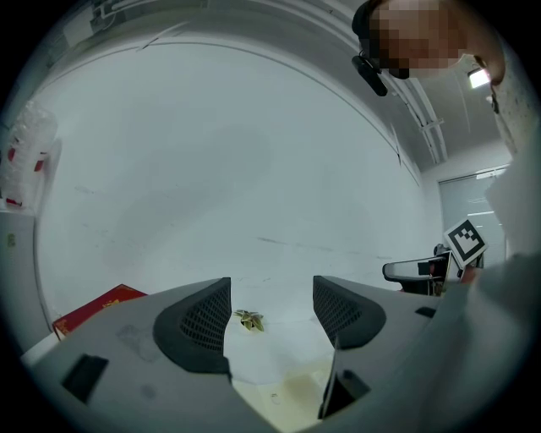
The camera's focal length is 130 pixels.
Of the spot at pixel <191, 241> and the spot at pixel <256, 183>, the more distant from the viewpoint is the spot at pixel <256, 183>.
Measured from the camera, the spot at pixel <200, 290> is 6.4cm away.
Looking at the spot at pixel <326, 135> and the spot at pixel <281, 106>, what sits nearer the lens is the spot at pixel <281, 106>.
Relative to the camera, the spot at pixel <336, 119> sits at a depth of 61.9cm.
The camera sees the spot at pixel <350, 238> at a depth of 54.2cm.
